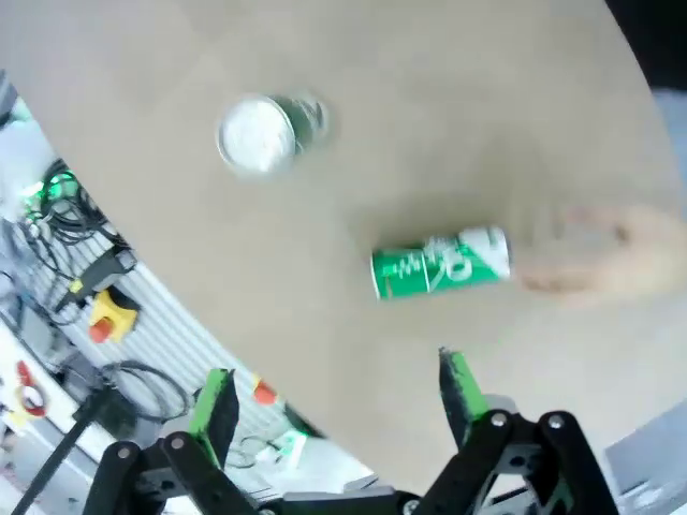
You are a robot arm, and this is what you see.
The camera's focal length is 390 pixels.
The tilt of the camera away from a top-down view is 26 degrees.
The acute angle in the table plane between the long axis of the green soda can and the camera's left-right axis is 14 degrees.
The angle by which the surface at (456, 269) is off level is 14 degrees.
